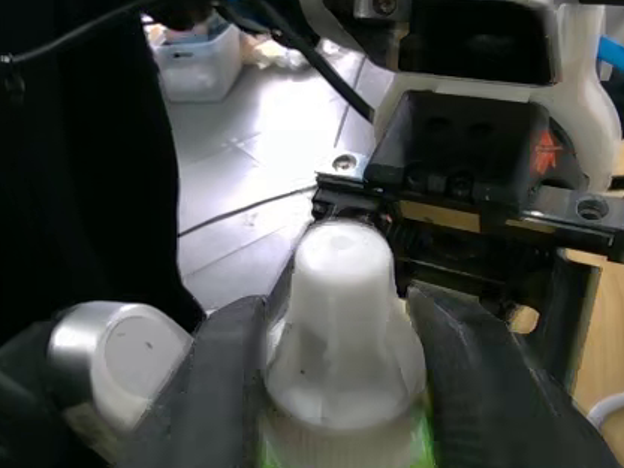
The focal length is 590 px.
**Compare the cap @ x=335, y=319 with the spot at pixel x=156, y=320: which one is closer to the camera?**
the cap @ x=335, y=319

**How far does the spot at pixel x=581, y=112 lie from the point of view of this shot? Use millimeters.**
approximately 133mm

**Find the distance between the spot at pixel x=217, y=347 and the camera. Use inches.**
approximately 3.2in

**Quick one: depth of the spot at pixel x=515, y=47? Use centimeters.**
approximately 11.8cm

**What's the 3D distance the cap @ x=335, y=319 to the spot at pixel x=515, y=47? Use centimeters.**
approximately 7.3cm

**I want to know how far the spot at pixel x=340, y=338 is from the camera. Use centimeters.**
approximately 7.9cm

